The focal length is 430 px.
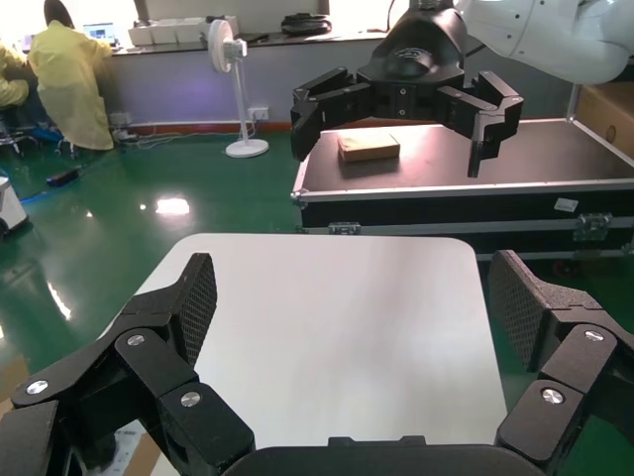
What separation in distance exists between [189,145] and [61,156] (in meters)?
1.095

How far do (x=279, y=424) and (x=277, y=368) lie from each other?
0.293 ft

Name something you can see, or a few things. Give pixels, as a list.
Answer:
- black flight case (478,183)

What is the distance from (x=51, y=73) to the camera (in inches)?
142.58

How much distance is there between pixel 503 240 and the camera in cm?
182.3

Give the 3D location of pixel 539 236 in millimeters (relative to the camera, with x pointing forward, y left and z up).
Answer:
(1805, -943, 6)

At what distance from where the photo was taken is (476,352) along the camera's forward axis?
2.028 feet

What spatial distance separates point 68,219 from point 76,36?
181.0cm

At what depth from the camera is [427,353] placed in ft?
2.043

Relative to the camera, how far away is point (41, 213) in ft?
9.497

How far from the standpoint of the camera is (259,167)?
11.713 feet

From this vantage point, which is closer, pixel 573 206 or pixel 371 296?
pixel 371 296

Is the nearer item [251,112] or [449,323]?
[449,323]

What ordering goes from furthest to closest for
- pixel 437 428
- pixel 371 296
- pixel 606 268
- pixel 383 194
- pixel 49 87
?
pixel 49 87 → pixel 606 268 → pixel 383 194 → pixel 371 296 → pixel 437 428

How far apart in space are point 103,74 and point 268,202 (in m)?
2.307

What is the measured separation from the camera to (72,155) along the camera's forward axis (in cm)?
376.5

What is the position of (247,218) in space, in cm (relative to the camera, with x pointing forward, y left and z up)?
(285.1, 45.8, 12.6)

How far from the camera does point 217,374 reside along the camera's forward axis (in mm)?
606
